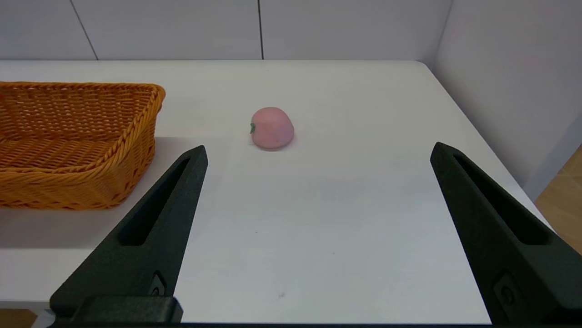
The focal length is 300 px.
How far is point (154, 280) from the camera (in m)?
0.077
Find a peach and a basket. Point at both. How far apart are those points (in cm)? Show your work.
Peach: at (271, 127), depth ≈ 42.5 cm
Basket: at (68, 140), depth ≈ 44.8 cm
Difference across the image ≈ 32.1 cm
Depth difference = 44.8 − 42.5 = 2.3 cm
Total distance = √(difference across the image² + depth difference²) = √(32.1² + 2.3²) = 32.2 cm
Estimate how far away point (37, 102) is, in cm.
42.1
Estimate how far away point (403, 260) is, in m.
0.299
